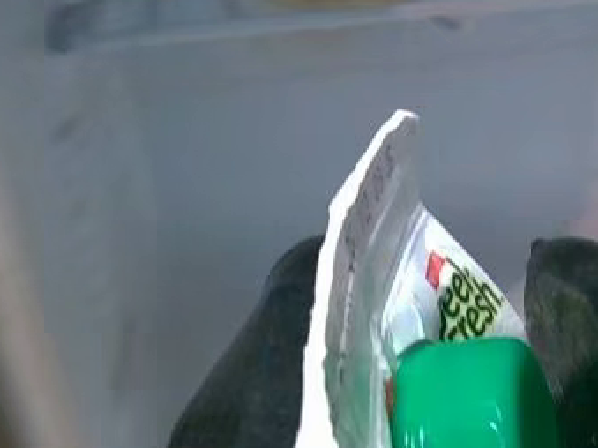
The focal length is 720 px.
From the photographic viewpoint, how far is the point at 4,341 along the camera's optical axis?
186 millimetres

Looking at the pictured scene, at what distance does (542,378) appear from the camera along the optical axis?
0.263ft

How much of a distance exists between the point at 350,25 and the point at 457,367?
0.214 meters

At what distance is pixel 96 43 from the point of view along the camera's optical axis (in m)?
0.259

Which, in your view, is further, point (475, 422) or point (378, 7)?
point (378, 7)

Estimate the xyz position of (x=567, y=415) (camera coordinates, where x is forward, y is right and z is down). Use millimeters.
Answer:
(77, 29, 21)

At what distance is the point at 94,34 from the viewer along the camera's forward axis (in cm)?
26.4

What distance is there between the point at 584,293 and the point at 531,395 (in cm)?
1.3

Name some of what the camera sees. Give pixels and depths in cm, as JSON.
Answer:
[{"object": "green screw cap", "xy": [440, 447], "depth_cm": 7.2}]

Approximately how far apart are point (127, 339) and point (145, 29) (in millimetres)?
126

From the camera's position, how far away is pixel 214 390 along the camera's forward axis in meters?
0.068

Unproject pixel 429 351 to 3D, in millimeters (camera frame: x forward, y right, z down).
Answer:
(82, 15, 15)

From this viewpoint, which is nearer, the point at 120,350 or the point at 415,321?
the point at 415,321

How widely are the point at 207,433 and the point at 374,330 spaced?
0.085ft

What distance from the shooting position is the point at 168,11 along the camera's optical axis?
288 millimetres

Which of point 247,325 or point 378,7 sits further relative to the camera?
point 378,7

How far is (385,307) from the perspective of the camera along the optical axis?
0.294 feet

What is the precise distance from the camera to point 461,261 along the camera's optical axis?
0.346 feet
